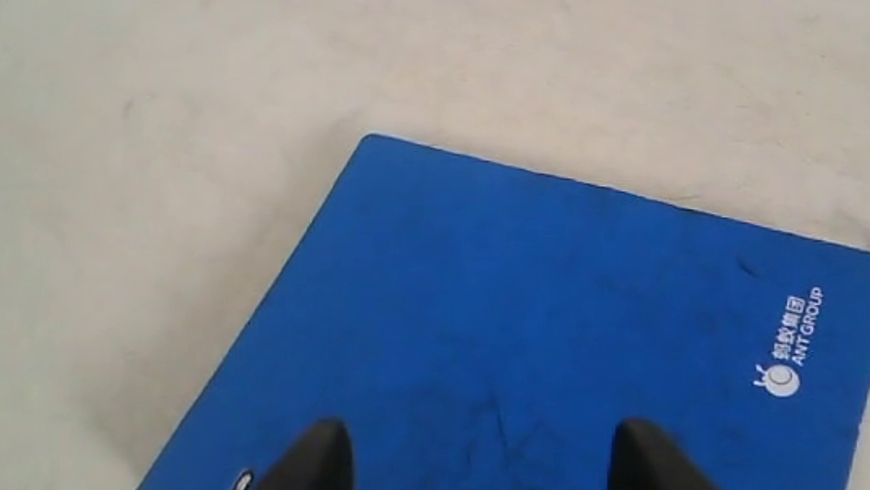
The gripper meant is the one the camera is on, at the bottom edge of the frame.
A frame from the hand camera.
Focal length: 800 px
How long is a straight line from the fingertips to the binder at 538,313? 0.14 meters
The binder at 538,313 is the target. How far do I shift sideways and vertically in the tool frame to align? right 0.02 meters, then down 0.03 meters
